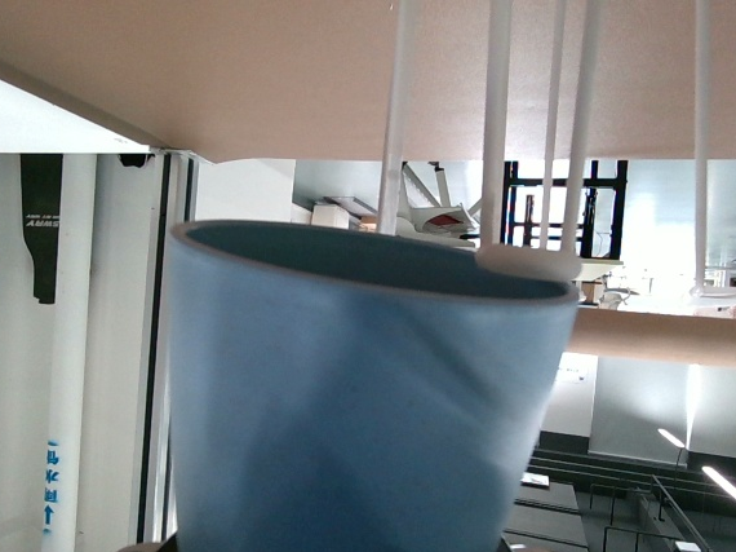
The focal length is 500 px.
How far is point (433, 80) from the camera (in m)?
0.350
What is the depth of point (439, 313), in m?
0.066
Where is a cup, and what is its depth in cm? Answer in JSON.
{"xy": [354, 440], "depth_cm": 7.1}
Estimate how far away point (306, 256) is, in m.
0.126
